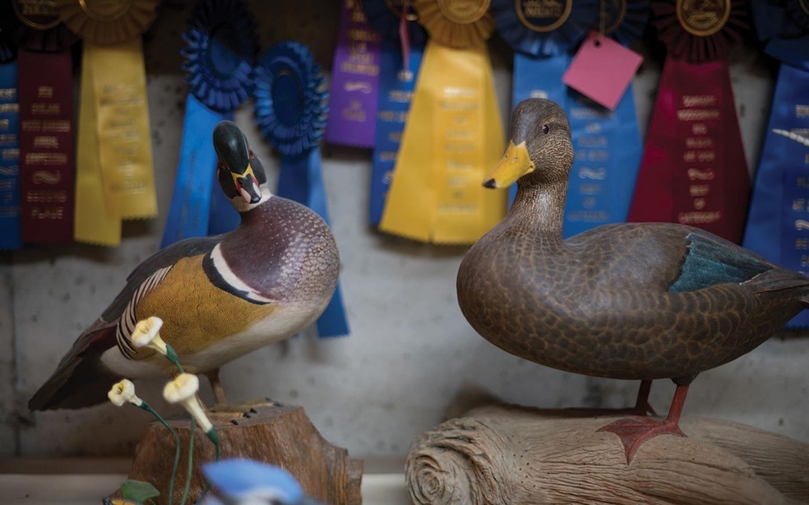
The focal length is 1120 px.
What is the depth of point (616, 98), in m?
1.30
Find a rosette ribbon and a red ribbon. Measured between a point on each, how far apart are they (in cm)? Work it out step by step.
Rosette ribbon: pixel (297, 138), depth ≈ 128.6 cm
Red ribbon: pixel (46, 147), depth ≈ 129.5 cm
Difference across the image ≈ 29.1 cm
Depth difference = 129.5 − 128.6 = 0.9 cm
Total distance = √(difference across the image² + depth difference²) = √(29.1² + 0.9²) = 29.1 cm
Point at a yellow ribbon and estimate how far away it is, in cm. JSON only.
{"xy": [91, 175], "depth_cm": 130.4}
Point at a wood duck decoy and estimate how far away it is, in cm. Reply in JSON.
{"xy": [210, 291], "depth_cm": 109.7}
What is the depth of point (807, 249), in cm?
131.8
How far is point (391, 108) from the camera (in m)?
1.32
